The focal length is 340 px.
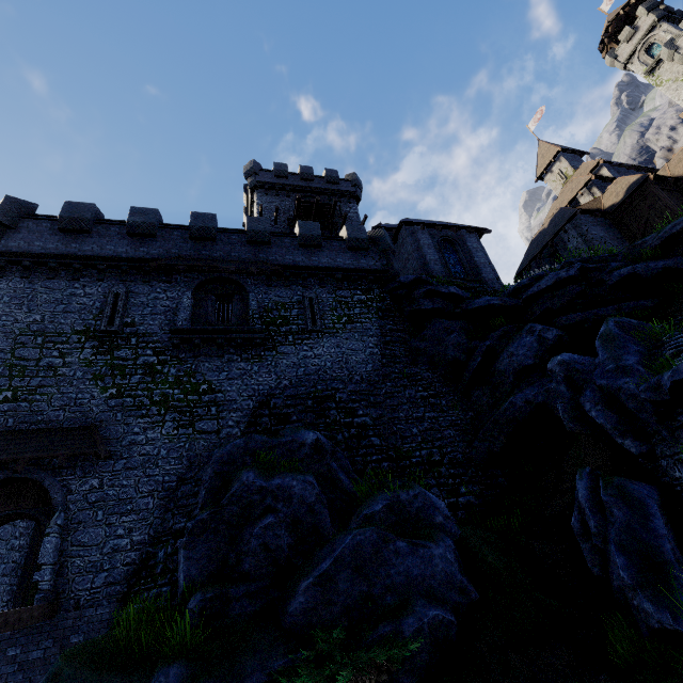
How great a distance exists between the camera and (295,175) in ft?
110

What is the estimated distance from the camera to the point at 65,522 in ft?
37.3

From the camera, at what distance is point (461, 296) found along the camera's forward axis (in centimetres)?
1931

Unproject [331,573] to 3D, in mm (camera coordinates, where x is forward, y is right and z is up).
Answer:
(7875, -234, -5353)

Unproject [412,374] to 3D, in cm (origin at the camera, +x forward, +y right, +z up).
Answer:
(1722, 358, -164)

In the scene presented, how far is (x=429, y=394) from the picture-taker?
1662 cm

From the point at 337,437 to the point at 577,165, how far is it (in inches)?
1690

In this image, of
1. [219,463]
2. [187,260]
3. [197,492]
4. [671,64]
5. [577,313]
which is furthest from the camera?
[671,64]

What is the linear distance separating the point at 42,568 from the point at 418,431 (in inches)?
545

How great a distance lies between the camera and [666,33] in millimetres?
42875

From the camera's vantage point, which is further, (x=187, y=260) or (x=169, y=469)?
(x=187, y=260)

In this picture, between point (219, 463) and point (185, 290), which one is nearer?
point (219, 463)

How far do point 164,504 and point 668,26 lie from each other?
72.5m

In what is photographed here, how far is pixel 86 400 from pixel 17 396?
2367mm

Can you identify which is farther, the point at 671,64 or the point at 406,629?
the point at 671,64

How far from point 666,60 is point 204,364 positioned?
62274mm

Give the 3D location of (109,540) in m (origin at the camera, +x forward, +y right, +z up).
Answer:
(11.38, -7.74, -6.63)

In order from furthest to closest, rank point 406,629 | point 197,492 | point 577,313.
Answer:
1. point 577,313
2. point 197,492
3. point 406,629

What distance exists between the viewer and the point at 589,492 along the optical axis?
9.05 m

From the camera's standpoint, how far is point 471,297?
20.0 m

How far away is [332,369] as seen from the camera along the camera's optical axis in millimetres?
16766

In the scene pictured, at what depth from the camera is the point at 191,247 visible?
1845 cm

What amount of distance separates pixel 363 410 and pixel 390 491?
522 cm
